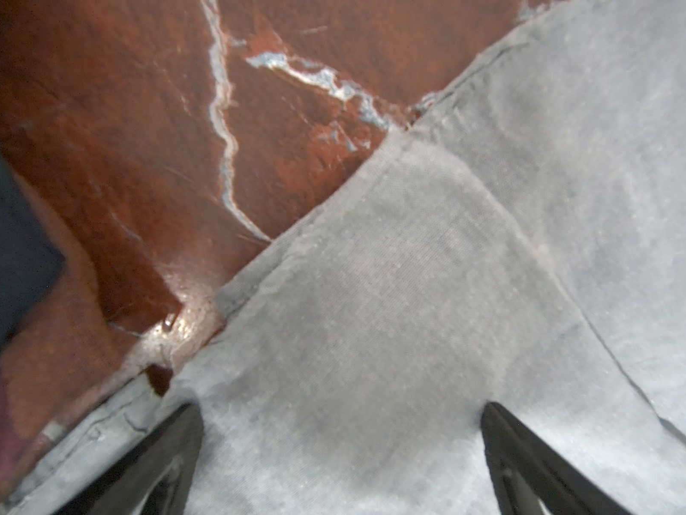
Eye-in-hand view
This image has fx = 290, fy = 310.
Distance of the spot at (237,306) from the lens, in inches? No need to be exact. That's 4in.
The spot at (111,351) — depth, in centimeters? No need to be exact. About 7cm from the camera.
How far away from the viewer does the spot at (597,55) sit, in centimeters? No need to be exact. Roughly 8cm from the viewpoint.
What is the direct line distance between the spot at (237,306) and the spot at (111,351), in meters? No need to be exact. Around 0.03m, point to point.
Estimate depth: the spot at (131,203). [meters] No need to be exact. The camera is 0.08m from the spot at (131,203).
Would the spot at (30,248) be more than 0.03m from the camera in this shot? yep
